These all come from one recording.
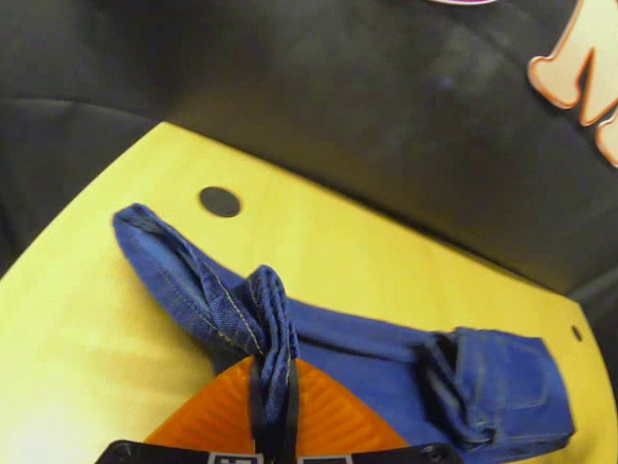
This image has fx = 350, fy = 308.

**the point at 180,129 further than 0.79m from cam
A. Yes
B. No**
B

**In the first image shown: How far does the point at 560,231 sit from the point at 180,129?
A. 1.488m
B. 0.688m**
B

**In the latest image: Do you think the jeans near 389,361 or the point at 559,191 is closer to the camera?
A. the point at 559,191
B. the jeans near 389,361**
B

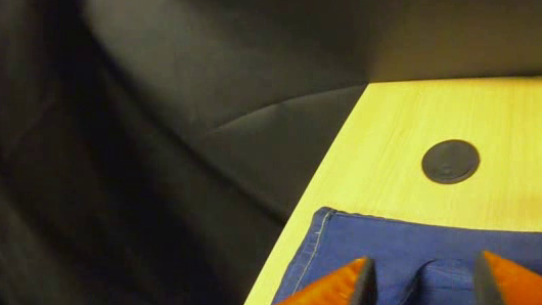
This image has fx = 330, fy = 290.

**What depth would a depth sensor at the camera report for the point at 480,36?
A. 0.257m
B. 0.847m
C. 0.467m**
A

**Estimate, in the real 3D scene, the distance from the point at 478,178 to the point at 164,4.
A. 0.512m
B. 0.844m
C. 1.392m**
A

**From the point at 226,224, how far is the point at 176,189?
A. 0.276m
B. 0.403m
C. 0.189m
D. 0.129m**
D

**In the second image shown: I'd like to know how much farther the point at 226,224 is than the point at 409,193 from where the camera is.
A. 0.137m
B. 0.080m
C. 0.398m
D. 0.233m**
C

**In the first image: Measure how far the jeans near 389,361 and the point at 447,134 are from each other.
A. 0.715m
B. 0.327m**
B

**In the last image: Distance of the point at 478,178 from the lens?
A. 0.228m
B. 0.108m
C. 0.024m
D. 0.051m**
A

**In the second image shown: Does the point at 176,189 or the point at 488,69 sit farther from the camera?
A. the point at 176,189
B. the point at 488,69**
A

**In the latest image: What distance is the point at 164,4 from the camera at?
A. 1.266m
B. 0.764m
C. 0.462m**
C

